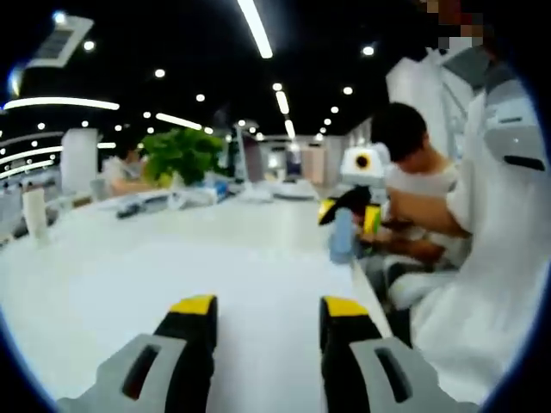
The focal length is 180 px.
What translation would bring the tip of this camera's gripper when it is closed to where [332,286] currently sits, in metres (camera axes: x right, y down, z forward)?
(0.060, 0.020, 0.040)

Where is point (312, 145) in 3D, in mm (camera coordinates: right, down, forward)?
(1302, -2376, 6011)

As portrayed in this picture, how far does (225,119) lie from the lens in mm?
1733

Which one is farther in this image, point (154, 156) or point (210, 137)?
point (210, 137)

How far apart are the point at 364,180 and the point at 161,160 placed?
0.561m

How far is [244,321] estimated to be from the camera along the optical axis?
0.401 feet

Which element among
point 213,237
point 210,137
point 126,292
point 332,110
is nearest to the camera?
point 126,292

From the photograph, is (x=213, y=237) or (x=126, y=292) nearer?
(x=126, y=292)

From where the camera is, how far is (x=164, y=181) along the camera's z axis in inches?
21.01

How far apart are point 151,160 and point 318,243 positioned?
56.6 centimetres

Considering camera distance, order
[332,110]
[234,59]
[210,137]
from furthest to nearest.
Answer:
[332,110], [234,59], [210,137]

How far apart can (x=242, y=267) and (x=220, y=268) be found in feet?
0.082

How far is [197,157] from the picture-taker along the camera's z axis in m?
0.504

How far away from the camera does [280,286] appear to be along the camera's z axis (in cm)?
16.9

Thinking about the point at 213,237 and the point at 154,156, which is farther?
the point at 154,156

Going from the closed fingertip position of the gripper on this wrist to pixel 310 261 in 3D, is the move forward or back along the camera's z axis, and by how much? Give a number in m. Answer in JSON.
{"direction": "forward", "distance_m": 0.091}

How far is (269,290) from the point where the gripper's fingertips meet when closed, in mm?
44

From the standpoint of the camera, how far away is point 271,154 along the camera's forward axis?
622.5 centimetres

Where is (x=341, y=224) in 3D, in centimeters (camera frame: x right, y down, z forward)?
(7.8, 1.2, 20.6)

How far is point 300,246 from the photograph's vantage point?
0.850 feet

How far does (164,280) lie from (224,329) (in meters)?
0.095

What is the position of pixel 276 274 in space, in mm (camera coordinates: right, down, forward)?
(2, 65, 189)

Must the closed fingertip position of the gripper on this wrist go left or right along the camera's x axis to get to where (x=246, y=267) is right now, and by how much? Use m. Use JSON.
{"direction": "left", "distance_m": 0.030}

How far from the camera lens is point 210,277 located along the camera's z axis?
17.8 cm

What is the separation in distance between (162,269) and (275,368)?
0.170m

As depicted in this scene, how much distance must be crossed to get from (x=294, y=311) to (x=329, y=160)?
20.996 ft

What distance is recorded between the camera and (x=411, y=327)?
0.185m
